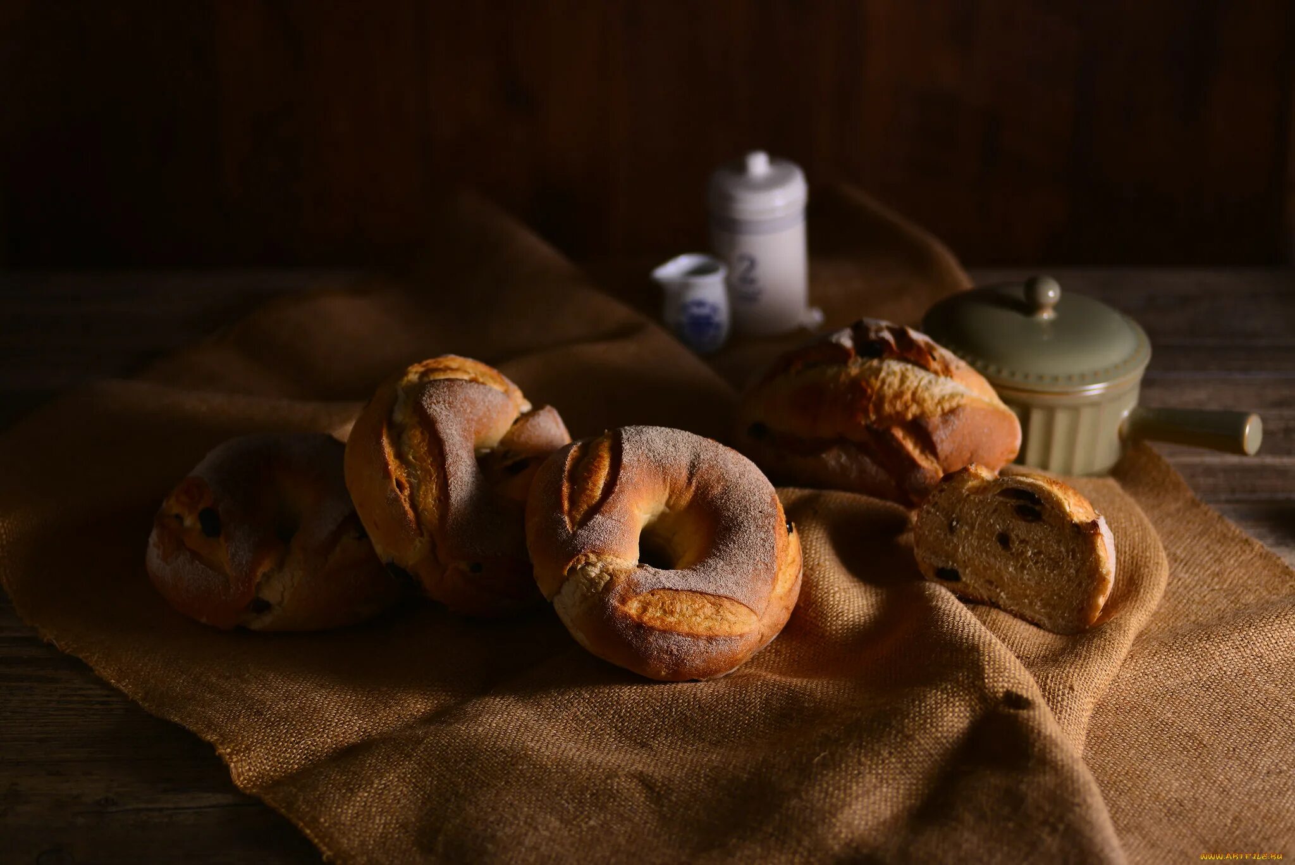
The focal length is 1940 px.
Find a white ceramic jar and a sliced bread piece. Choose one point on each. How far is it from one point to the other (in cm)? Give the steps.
White ceramic jar: at (763, 243), depth: about 118.2 cm
Sliced bread piece: at (1017, 547), depth: about 89.7 cm
Offset in the image plane: about 19.6 cm
Depth offset = 118.2 - 89.7 = 28.5 cm
Total distance = sqrt(offset in the image plane^2 + depth offset^2) = sqrt(19.6^2 + 28.5^2) = 34.6 cm
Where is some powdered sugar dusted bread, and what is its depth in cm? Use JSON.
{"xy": [874, 415], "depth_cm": 95.2}
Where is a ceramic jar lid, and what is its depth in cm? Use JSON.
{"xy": [1039, 336], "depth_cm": 100.0}
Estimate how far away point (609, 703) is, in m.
0.846
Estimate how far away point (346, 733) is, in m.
0.843
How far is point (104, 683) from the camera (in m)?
0.892
